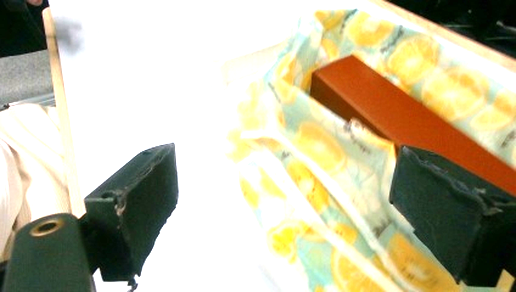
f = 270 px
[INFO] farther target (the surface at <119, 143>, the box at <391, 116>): the surface at <119, 143>
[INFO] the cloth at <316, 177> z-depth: 0.209 metres
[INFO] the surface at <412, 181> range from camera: 0.082 metres
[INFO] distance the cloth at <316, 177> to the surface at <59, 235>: 0.177 metres
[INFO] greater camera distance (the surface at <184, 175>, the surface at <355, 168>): the surface at <184, 175>
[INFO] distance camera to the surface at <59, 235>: 0.057 metres
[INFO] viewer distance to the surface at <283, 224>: 0.200 metres
